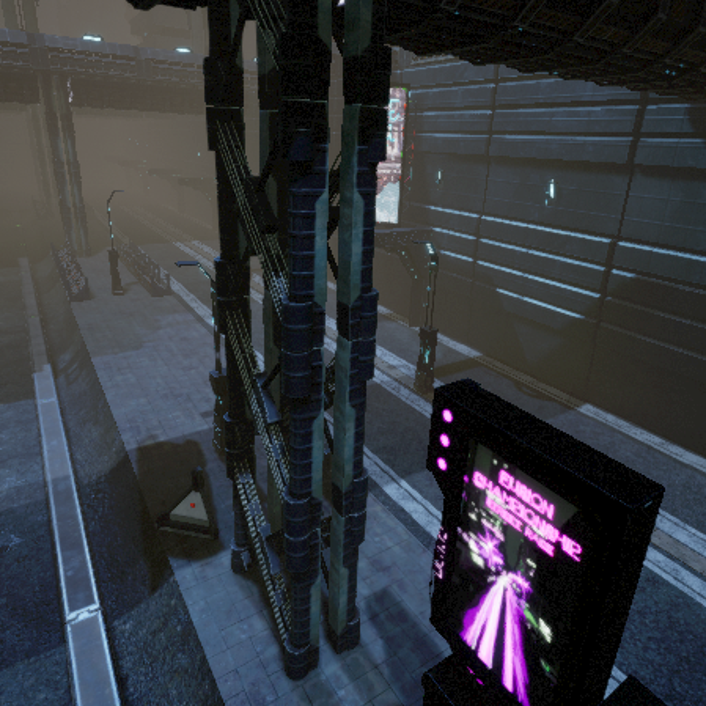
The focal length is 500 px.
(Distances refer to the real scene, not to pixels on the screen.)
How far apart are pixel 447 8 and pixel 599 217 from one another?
42.3ft

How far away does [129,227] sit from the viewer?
48.1m

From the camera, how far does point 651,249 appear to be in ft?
50.2

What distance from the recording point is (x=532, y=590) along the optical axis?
517 centimetres

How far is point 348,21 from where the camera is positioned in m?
5.55

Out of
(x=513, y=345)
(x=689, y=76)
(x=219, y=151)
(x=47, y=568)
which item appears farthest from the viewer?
(x=513, y=345)

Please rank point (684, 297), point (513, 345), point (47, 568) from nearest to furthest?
1. point (47, 568)
2. point (684, 297)
3. point (513, 345)

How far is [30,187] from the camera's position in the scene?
249ft

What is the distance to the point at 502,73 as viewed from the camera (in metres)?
18.4

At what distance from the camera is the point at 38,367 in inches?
802

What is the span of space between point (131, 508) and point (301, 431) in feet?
28.1

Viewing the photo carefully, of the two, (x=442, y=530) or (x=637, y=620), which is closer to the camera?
(x=442, y=530)

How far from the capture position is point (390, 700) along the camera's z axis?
868cm

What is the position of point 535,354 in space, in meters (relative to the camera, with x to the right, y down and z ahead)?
(7.31, 0.00, 20.07)

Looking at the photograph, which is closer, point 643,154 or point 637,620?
point 637,620

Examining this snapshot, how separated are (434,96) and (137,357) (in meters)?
16.9

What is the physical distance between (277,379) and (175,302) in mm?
19849

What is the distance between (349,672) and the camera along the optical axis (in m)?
9.09

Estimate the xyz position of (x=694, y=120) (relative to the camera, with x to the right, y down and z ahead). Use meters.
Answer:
(9.56, -6.55, 13.55)

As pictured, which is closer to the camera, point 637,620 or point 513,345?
point 637,620

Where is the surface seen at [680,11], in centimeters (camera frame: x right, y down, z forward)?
(535, -559, 779)

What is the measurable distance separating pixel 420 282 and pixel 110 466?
50.7 feet

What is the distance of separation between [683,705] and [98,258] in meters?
38.3
